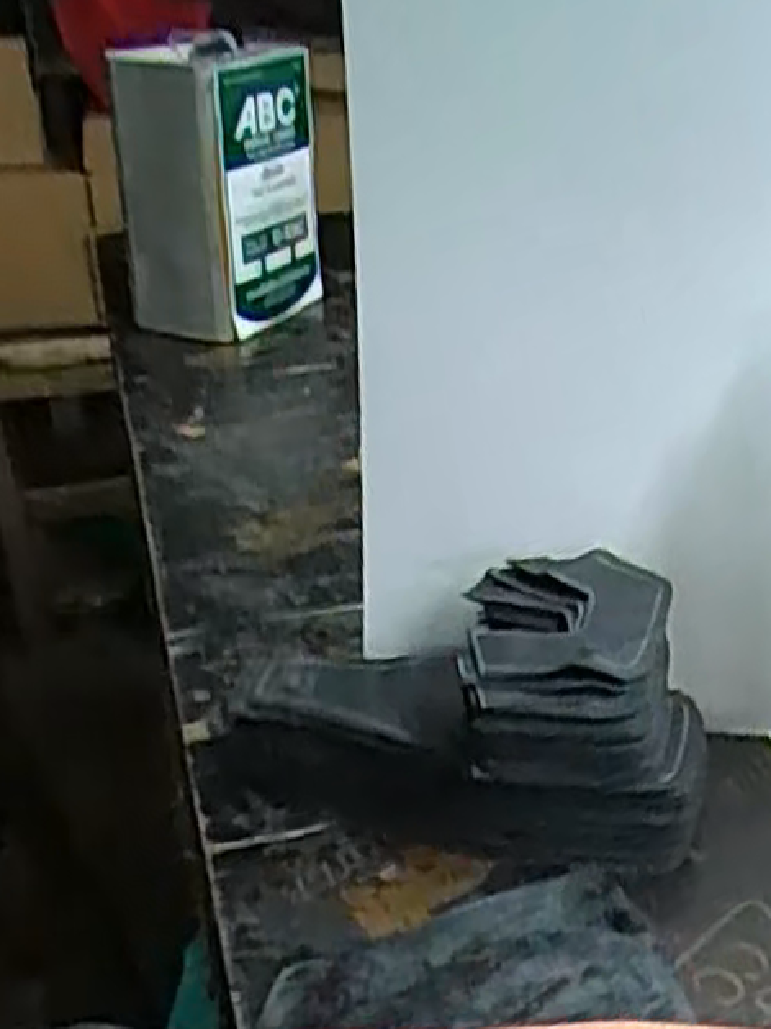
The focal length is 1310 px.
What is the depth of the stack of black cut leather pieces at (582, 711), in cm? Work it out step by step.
Edge pixels: (594, 549), (594, 862)
True size ≈ 13.6 cm
Size in pixels = 862 − 549 = 313 px
Depth = focal length × true size / size in pixels = 1310 × 13.6 / 313 = 56.9 cm
